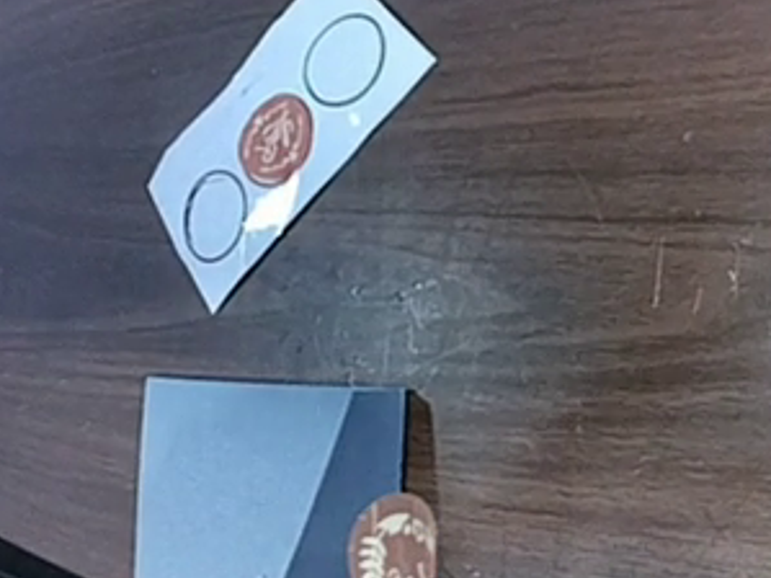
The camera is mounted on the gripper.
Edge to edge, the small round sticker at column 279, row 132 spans 3.1 cm.
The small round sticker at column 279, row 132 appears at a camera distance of 29.4 cm.
